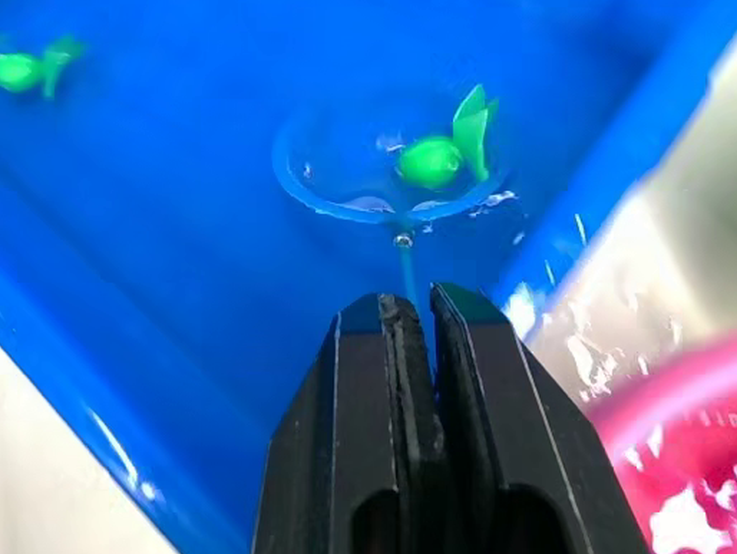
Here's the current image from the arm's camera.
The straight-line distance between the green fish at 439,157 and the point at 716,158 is 99 millimeters.
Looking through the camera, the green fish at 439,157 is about 171 millimeters away.
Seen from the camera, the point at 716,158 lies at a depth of 187 millimeters.
